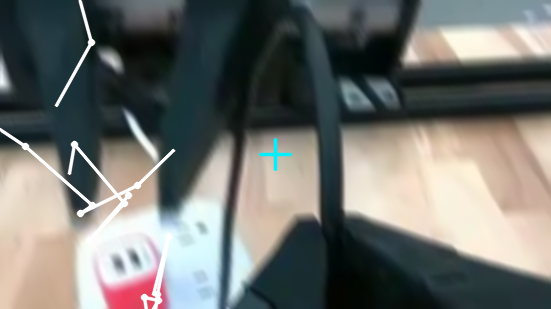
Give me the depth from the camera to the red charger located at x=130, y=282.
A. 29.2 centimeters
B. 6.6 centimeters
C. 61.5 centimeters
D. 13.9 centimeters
A. 29.2 centimeters
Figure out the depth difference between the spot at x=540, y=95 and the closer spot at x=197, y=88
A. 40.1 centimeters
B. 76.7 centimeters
A. 40.1 centimeters
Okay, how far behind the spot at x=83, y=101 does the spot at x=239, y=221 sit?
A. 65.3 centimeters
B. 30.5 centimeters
B. 30.5 centimeters
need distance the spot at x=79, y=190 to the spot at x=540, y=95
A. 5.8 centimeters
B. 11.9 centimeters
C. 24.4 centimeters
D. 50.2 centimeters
D. 50.2 centimeters
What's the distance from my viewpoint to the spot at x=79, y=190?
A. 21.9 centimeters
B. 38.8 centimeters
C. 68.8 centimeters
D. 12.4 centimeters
D. 12.4 centimeters
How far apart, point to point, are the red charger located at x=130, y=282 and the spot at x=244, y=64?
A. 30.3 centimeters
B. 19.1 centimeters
B. 19.1 centimeters
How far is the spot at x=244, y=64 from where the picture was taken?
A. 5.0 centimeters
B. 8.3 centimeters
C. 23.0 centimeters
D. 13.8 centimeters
D. 13.8 centimeters
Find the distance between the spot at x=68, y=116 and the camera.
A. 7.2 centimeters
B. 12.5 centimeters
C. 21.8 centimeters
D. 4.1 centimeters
B. 12.5 centimeters
